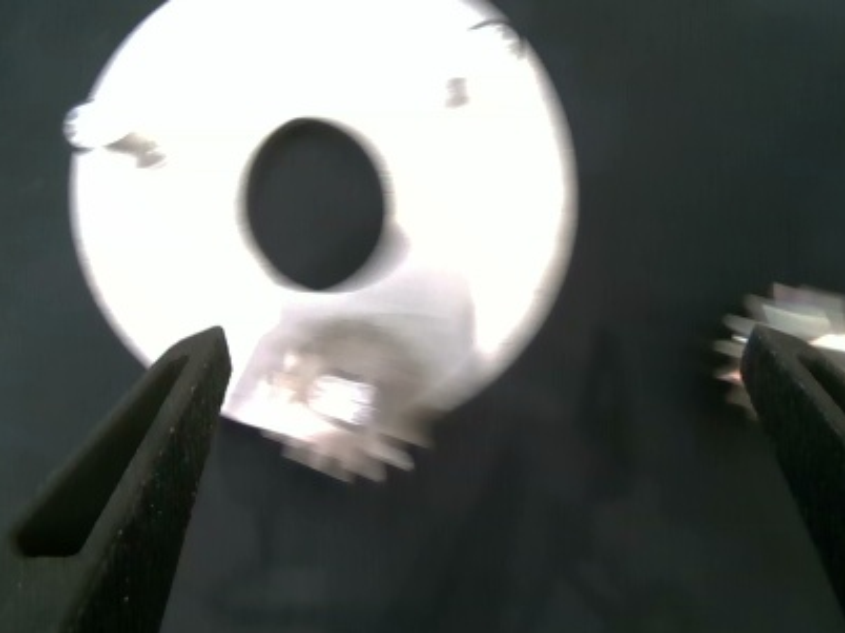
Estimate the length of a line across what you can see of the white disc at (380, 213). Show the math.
Real span ≈ 14.2 cm
Edges: (74, 213), (572, 213)
Span in the image = 572 − 74 = 498 px
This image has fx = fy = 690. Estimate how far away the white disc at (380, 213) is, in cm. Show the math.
Depth = focal length × real span ÷ span in the image = 690 × 14.2 ÷ 498 = 19.7 cm
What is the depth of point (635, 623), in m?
0.222
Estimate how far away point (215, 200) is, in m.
0.192
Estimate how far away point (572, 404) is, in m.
0.210
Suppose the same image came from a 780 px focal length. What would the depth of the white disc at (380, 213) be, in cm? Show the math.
Depth = focal length × real span ÷ span in the image = 780 × 14.2 ÷ 498 = 22.2 cm
